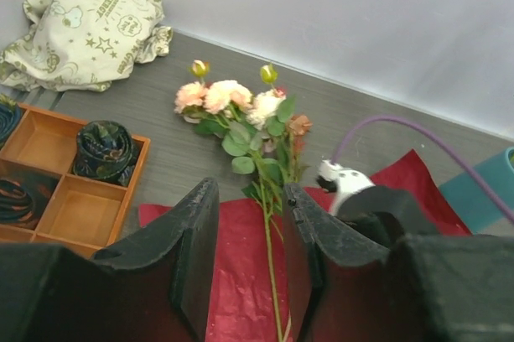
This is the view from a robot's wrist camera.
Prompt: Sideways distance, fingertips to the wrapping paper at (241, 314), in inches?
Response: Left by 0.6 inches.

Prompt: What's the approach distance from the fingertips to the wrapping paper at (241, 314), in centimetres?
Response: 5.4 centimetres.

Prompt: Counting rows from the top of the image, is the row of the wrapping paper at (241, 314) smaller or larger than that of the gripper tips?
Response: Larger.

